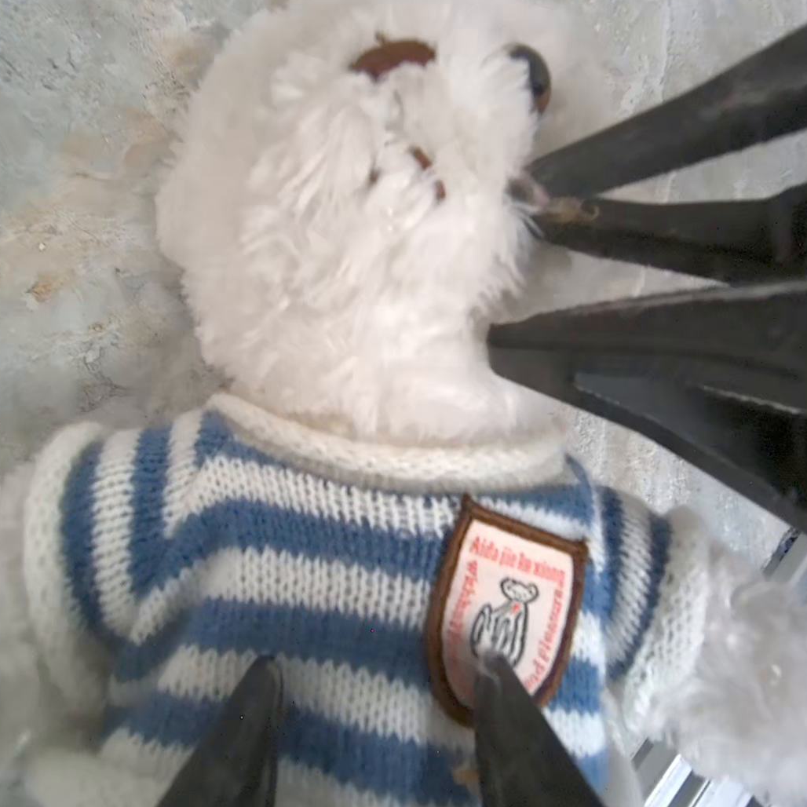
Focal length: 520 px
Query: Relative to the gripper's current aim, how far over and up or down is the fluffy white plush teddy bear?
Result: left 1mm and up 21mm
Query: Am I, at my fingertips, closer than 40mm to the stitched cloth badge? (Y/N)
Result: Y
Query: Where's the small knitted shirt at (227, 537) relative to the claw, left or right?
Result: left
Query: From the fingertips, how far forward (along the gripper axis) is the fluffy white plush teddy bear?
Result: 16mm
